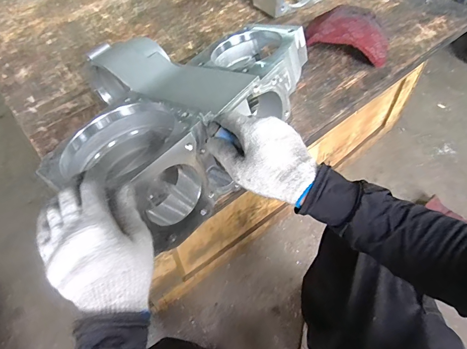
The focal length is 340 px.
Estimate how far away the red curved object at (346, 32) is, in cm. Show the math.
Edge pixels: (304, 28), (387, 54)
True size ≈ 20.2 cm
Size in pixels = √((387 - 304)² + (54 - 28)²) = 87 px
Depth = focal length · true size / size in pixels = 340 · 20.2 / 87 = 78.9 cm
